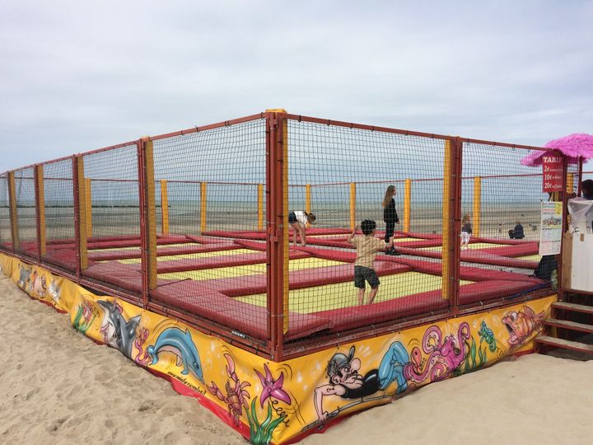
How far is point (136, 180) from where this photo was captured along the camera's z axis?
4.96 meters

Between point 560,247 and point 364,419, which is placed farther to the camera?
point 560,247

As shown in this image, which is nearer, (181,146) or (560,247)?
(181,146)

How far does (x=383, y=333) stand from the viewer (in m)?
3.87

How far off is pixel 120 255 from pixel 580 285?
7.20 metres

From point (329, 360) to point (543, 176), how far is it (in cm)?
392

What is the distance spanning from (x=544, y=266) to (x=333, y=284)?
9.00ft

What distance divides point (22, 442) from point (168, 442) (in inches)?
44.0

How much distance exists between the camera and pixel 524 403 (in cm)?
385

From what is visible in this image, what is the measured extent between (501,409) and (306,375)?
1.72 m

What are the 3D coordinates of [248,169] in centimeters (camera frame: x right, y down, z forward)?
(-36, -40, 339)

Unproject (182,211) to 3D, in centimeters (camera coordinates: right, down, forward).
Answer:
(-142, -14, 561)

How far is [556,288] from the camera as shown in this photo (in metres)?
5.79

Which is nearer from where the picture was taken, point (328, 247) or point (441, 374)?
point (441, 374)

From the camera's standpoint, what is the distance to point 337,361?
3.51 metres

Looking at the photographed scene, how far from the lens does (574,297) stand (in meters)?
5.95

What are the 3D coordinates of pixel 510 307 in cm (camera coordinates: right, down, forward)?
(243, 97, 512)

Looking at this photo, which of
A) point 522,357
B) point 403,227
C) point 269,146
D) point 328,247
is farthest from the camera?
point 403,227

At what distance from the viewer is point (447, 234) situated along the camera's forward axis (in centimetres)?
446

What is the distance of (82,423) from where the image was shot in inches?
141

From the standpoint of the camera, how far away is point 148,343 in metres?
4.71

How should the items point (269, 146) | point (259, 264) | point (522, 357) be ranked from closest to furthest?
point (269, 146) → point (522, 357) → point (259, 264)

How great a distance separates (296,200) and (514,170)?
3372mm
